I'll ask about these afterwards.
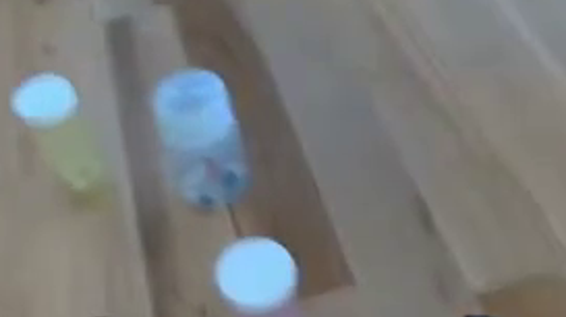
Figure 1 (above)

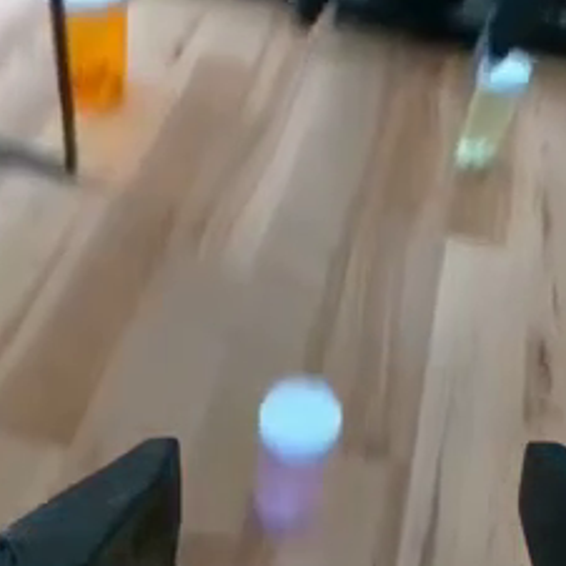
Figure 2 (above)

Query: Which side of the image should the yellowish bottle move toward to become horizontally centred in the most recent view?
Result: Left.
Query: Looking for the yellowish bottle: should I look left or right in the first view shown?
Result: Left.
